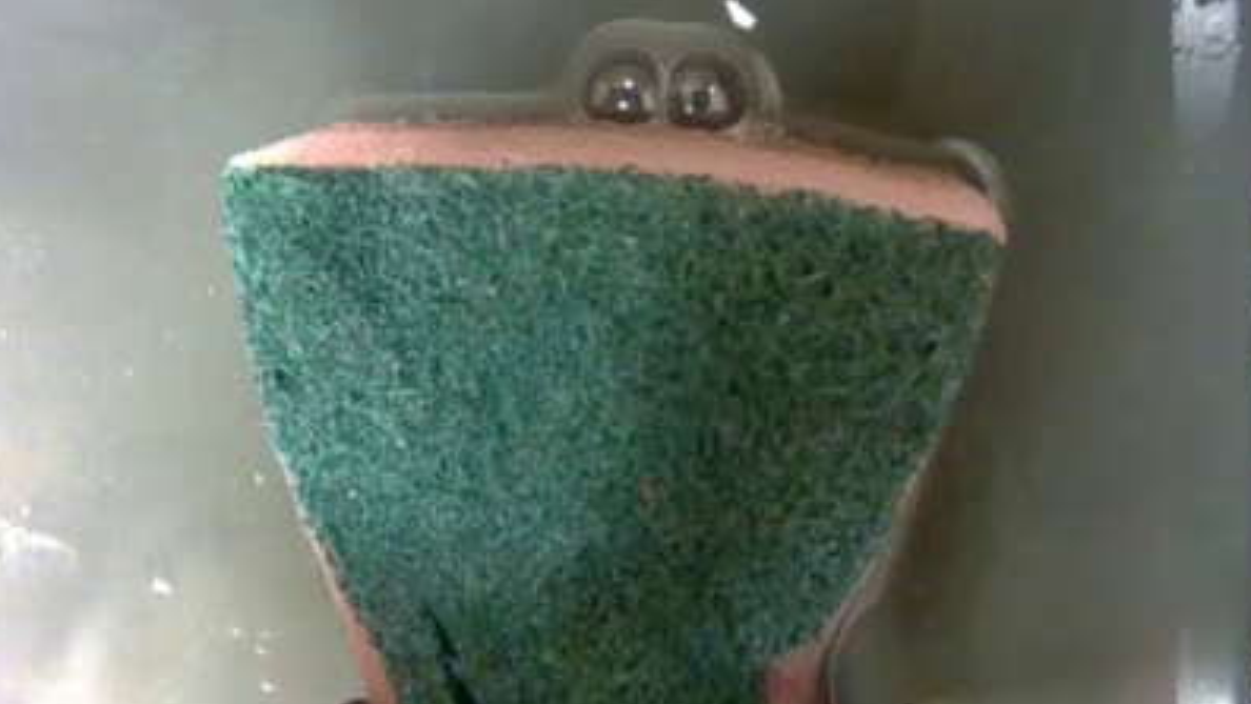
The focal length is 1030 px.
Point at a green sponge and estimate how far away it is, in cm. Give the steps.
Pixel: (611, 456)
Edges: (292, 487), (914, 487)
Size in the image = 914 - 292 = 622 px
Real size ≈ 4.5 cm
Distance from the camera = focal length × real size / size in the image = 1030 × 4.5 / 622 = 7.5 cm
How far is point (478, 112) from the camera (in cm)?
9.1
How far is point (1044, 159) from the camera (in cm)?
8.7
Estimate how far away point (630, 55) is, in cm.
8.8
